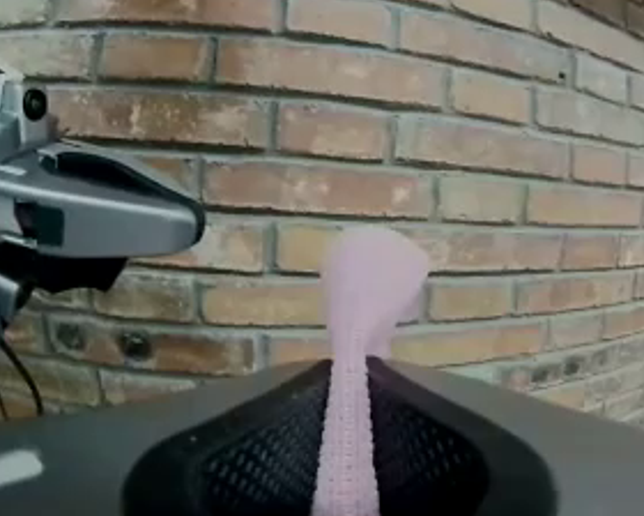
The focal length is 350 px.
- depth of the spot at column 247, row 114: 32 cm
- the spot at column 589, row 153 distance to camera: 37 cm
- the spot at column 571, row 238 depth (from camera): 40 cm
